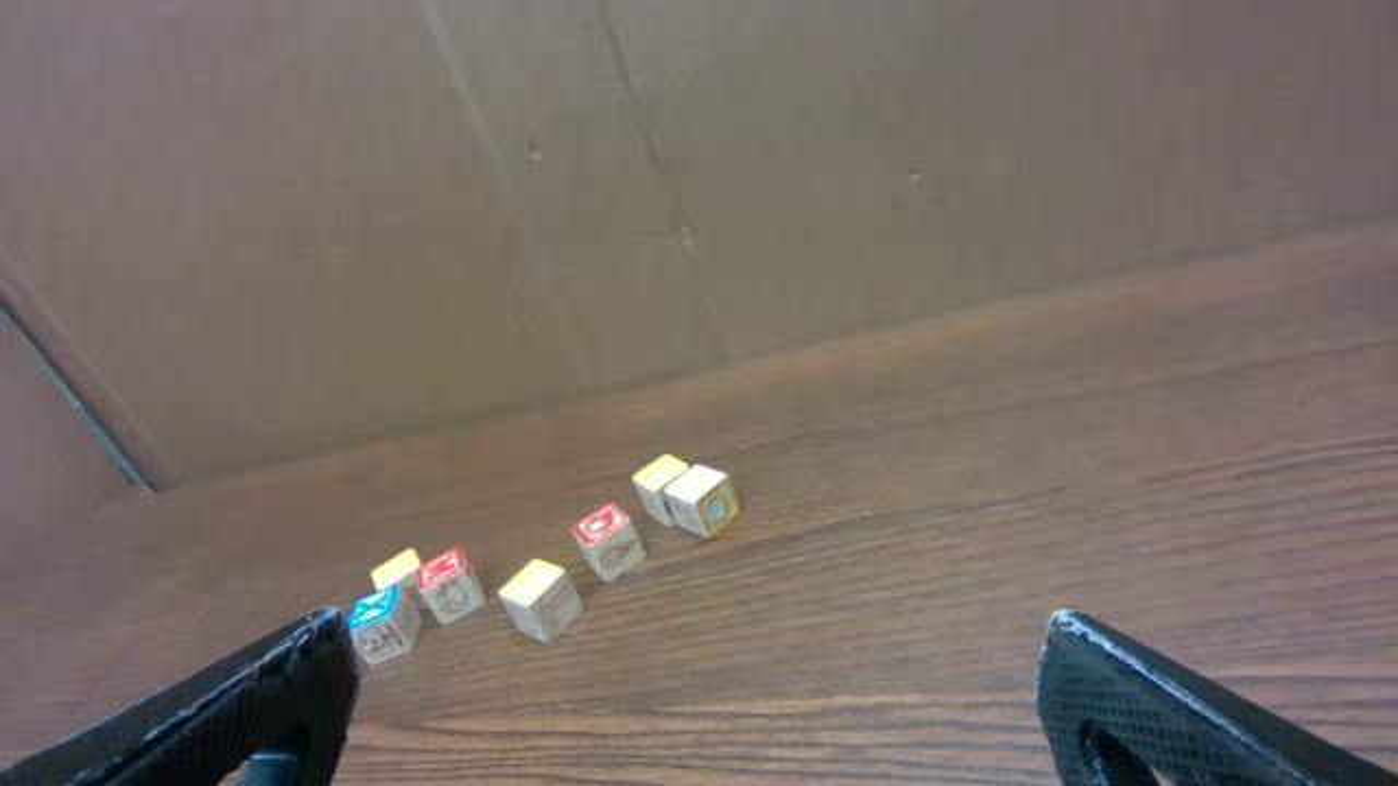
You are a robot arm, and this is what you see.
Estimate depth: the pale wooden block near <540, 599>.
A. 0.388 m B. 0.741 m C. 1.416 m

A

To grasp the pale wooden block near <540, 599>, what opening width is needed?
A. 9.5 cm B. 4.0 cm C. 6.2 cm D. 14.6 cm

B

